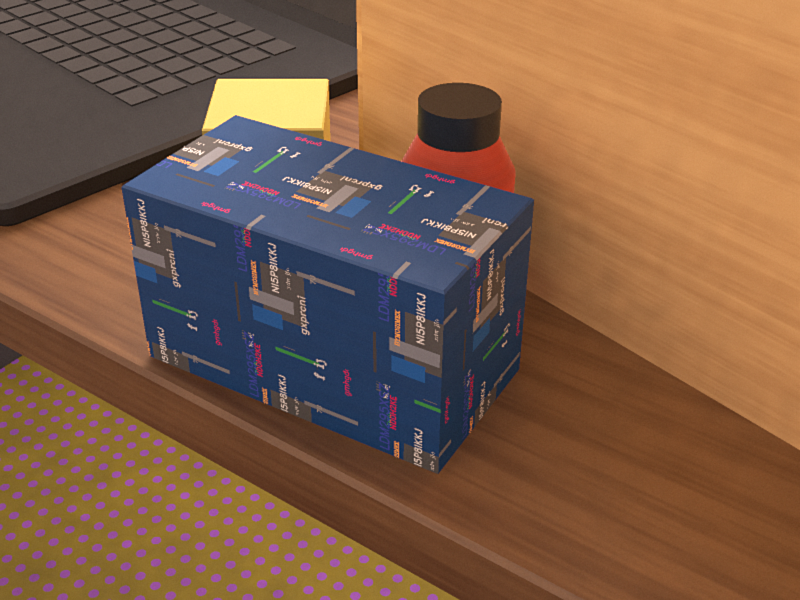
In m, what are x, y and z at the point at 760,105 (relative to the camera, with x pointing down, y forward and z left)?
(-0.060, 0.333, -0.111)

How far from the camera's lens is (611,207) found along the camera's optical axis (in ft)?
1.303

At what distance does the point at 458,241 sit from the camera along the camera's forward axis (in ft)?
1.122

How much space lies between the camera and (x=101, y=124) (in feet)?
1.793

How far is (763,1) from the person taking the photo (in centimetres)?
31.9

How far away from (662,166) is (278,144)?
0.448 feet

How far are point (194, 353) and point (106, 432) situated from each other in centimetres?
126.8

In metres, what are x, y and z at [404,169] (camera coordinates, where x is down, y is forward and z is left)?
(-0.046, 0.380, -0.002)

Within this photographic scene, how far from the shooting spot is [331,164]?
38.2cm

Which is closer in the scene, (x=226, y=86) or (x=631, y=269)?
(x=631, y=269)

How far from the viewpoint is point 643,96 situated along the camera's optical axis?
366mm

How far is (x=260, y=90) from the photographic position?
0.488m

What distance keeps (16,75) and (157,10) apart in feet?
0.370

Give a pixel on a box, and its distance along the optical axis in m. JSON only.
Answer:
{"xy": [333, 283], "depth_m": 0.341}

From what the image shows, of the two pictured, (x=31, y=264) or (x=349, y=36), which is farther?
(x=349, y=36)

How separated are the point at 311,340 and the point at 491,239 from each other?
6.9 cm

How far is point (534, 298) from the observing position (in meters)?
0.447

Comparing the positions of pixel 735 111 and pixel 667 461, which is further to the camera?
pixel 667 461
